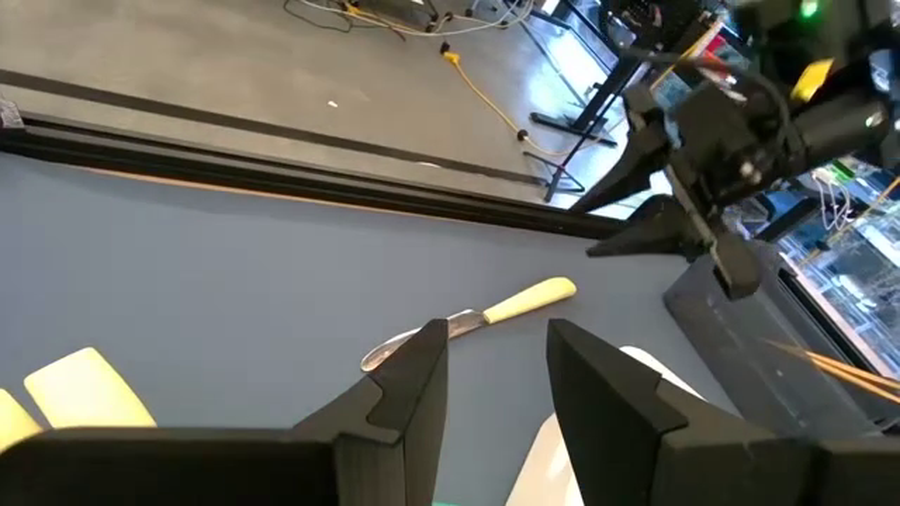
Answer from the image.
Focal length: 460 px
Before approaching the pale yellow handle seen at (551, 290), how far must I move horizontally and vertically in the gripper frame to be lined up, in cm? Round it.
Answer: right by 7 cm; down by 10 cm
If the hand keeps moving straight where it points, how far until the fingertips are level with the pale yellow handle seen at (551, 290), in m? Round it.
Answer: approx. 0.26 m
